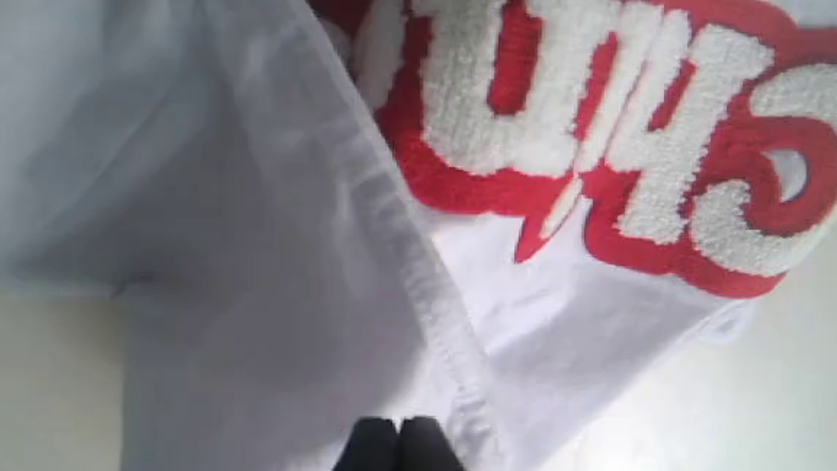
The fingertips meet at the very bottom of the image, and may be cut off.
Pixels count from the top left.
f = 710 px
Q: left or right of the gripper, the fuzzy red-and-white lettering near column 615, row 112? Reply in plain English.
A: Relative to the end effector, the fuzzy red-and-white lettering near column 615, row 112 falls on the right.
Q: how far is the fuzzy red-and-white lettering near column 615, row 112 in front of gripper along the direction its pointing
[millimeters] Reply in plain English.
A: Projected onto the approach axis, the distance from the fingertips to the fuzzy red-and-white lettering near column 615, row 112 comes to 89 mm.
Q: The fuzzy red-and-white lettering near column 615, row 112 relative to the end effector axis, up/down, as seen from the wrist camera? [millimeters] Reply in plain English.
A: Measured in the wrist cam image, the fuzzy red-and-white lettering near column 615, row 112's vertical distance from the end effector's aim line is 45 mm up.
